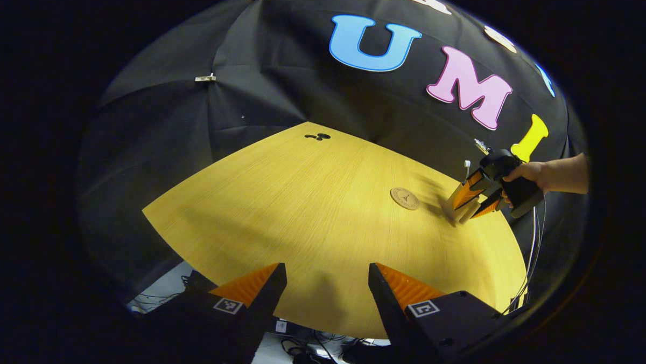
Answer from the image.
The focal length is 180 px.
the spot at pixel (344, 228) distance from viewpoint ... 296 millimetres.
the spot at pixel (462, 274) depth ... 224 millimetres.
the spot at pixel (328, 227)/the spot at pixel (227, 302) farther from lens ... The spot at pixel (328, 227).
